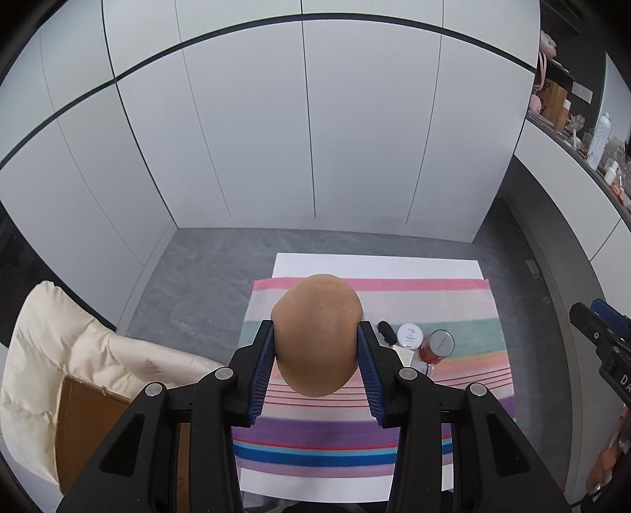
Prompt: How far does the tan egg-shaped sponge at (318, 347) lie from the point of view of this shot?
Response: 0.111 m

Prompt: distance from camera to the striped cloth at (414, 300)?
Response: 0.507 m

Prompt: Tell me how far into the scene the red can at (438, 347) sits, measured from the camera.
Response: 0.381 m

